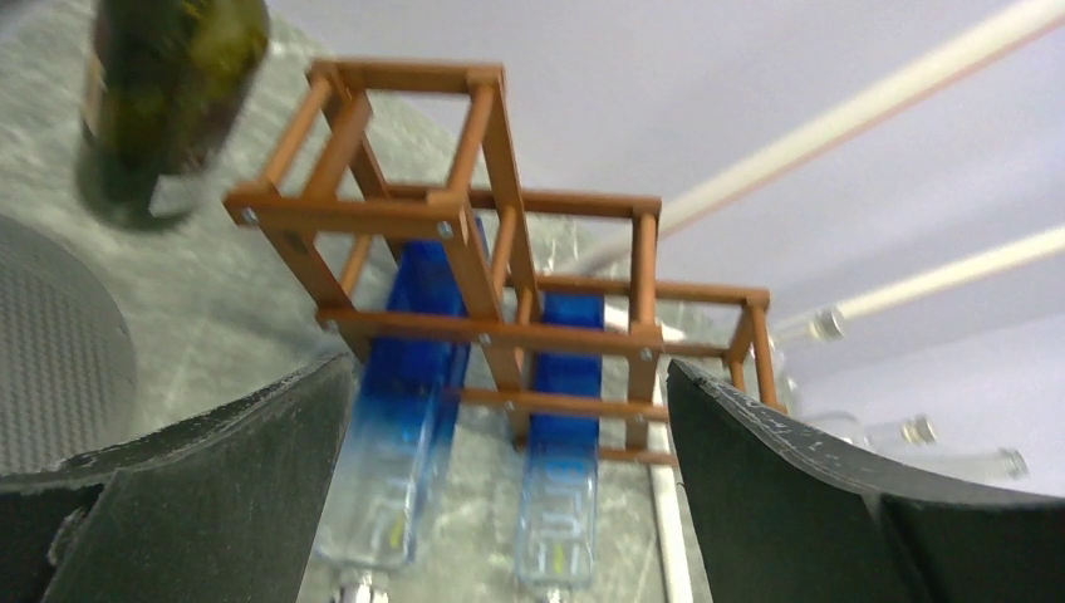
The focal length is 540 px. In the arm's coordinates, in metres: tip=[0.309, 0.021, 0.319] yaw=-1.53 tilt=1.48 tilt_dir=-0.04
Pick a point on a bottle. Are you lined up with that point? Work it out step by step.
Bottle: pixel (175, 49)
Where the gripper would land if it went straight down: (214, 520)
Error right in the picture ≈ -0.115 m
Error up in the picture ≈ 0.175 m
Picture right, in the arm's axes = (cos(yaw), sin(yaw)) = (cos(-1.53), sin(-1.53)) = (0.041, -0.999)
Picture up, in the arm's axes = (-sin(yaw), cos(yaw)) = (0.999, 0.041)
Move = error right × picture right + error up × picture up = -0.115 × (0.041, -0.999) + 0.175 × (0.999, 0.041) = (0.170, 0.122) m
Goal = tip + move = (0.309, 0.021) + (0.170, 0.122) = (0.479, 0.143) m
Distance to move = √(0.170² + 0.122²) = 0.209 m
Lined up (within 0.02 m)? 0.209 ≥ 0.02, so no
